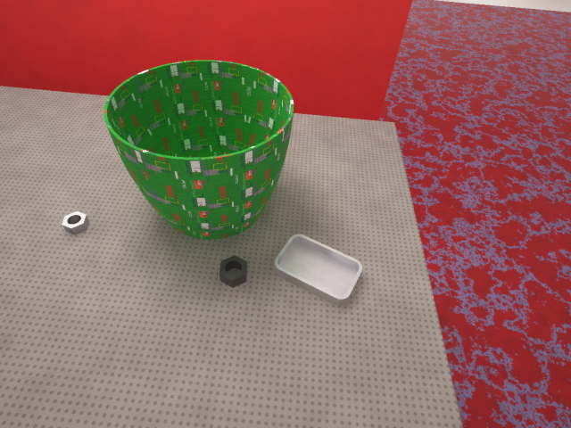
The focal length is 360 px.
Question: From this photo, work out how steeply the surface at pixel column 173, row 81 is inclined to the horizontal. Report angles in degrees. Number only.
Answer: 87

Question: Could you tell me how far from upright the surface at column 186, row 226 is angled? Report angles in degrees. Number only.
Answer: 17

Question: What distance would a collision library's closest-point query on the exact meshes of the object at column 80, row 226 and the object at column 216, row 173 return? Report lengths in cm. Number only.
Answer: 11

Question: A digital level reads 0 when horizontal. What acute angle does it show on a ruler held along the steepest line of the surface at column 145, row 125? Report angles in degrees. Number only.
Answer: 82

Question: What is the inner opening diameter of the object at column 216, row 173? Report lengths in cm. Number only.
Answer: 25

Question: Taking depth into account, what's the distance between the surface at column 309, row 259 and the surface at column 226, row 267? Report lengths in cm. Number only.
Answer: 13

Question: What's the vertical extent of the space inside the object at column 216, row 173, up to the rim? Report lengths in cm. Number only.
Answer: 19

